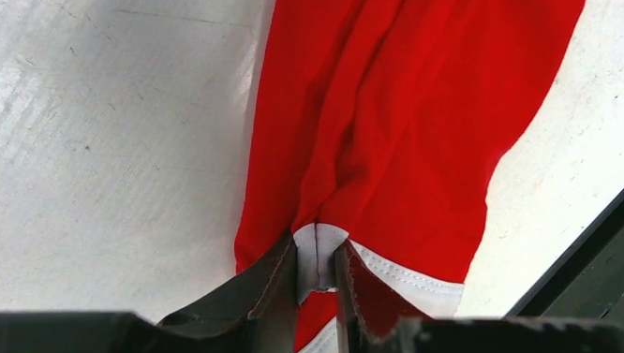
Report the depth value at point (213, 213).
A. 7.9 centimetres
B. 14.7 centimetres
B.
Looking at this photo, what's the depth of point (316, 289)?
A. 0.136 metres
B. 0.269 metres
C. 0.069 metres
A.
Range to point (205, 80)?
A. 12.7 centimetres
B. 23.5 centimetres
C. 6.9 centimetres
A.
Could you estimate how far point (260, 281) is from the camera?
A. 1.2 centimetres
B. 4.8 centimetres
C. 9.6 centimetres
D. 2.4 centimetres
C.
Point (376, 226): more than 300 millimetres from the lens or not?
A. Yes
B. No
B.
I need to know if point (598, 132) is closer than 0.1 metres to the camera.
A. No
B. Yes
A.
